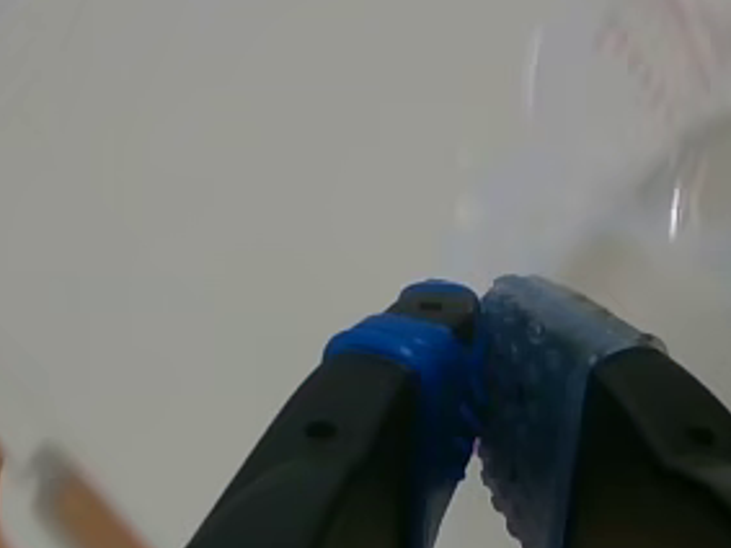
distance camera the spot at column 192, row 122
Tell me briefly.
The camera is 43.6 cm from the spot at column 192, row 122.
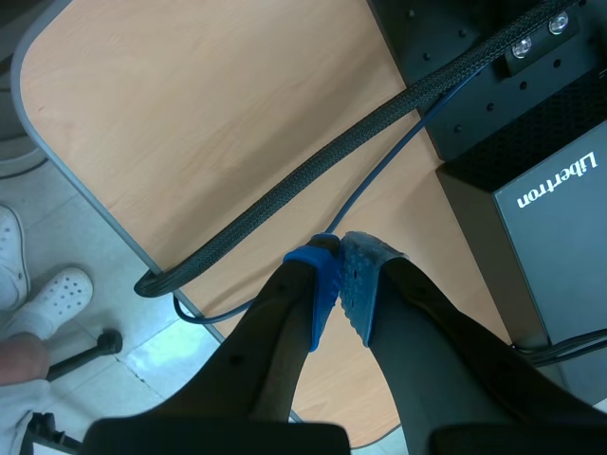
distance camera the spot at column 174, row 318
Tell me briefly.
The camera is 102.6 cm from the spot at column 174, row 318.
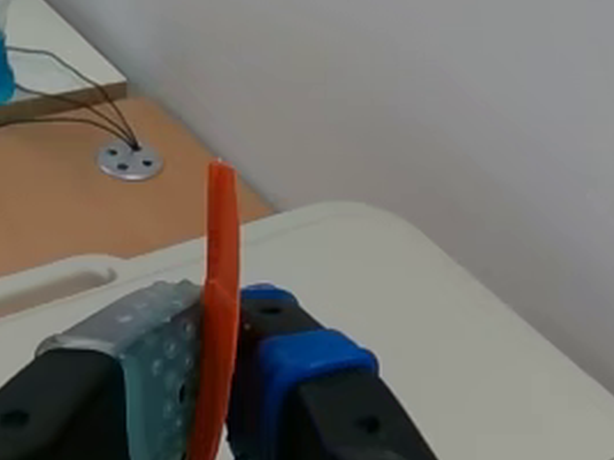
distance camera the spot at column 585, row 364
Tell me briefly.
The camera is 76.0 cm from the spot at column 585, row 364.
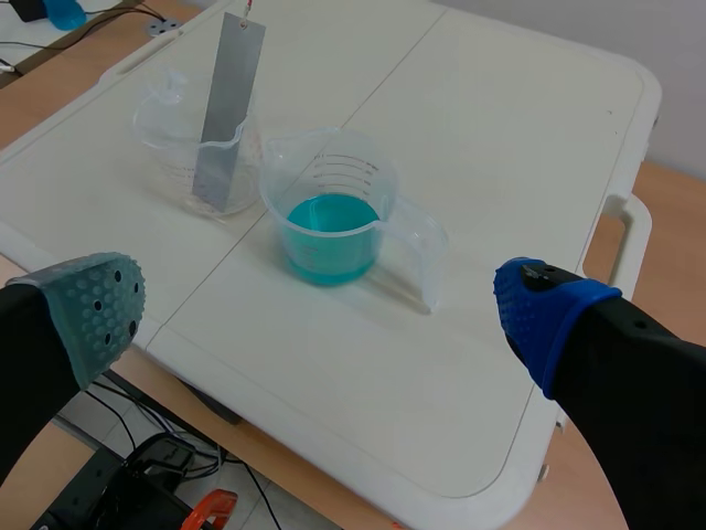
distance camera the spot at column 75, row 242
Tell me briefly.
The camera is 37.0 cm from the spot at column 75, row 242.
